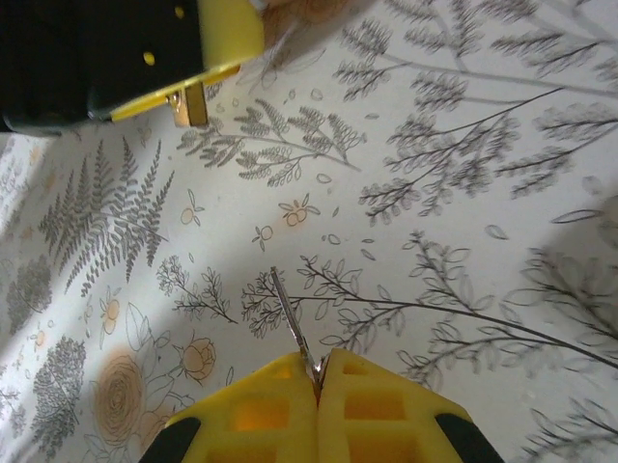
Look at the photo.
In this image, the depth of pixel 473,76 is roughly 114 millimeters.
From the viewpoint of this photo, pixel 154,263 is 182 millimeters away.
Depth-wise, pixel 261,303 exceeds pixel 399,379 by 63 millimeters.
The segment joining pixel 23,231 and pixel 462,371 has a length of 333 millimeters.
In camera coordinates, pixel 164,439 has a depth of 58 millimeters.
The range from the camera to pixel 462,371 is 96 millimeters.
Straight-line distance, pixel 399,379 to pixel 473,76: 92 millimeters.
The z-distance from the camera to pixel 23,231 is 293 millimeters.
